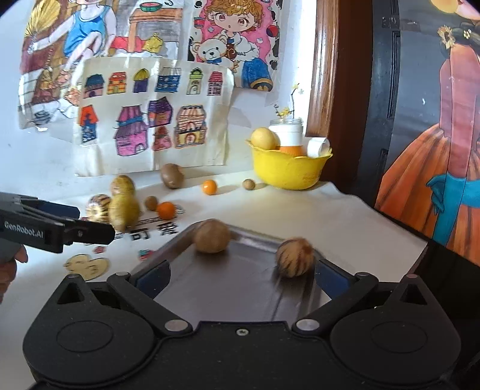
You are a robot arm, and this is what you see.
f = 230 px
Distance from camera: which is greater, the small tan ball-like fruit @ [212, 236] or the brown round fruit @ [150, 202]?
Comparing how far the small tan ball-like fruit @ [212, 236] and the brown round fruit @ [150, 202] are from the camera, the farther is the brown round fruit.

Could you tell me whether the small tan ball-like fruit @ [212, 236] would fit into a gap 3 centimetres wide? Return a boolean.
False

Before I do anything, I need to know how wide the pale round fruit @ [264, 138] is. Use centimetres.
Measured across, the pale round fruit @ [264, 138] comes to 6 centimetres.

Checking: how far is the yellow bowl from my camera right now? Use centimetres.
Judging by eye, the yellow bowl is 49 centimetres from the camera.

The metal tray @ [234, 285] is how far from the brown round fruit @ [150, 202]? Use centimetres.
The estimated distance from the metal tray @ [234, 285] to the brown round fruit @ [150, 202] is 23 centimetres.

